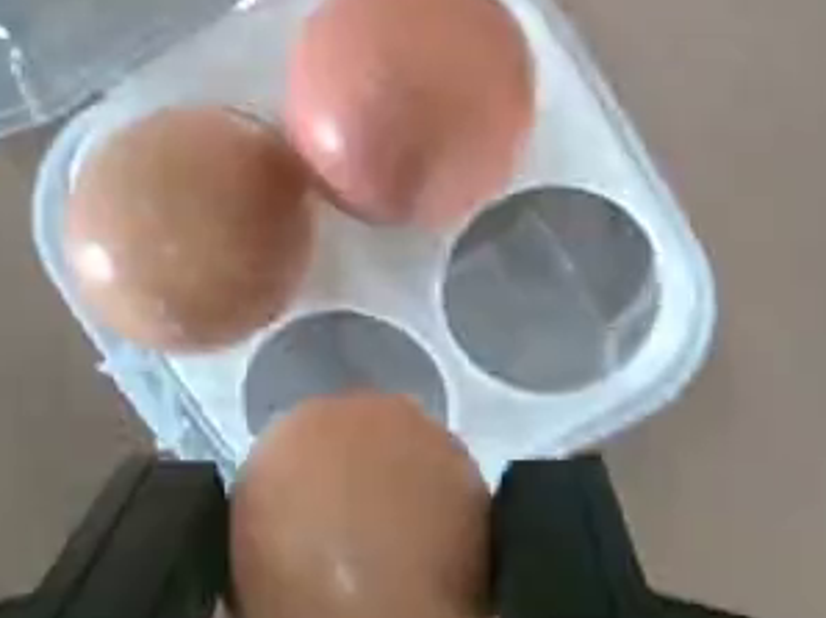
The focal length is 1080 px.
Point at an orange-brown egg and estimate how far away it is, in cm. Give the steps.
Location: (187, 239)
Edges: (65, 230), (311, 230)
Size in the image = 311 - 65 = 246 px
Physical size ≈ 4.1 cm
Distance from the camera = focal length · physical size / size in the image = 1080 · 4.1 / 246 = 18.0 cm
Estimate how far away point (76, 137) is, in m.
0.19
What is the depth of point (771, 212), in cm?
22.5
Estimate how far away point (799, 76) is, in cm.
21.9
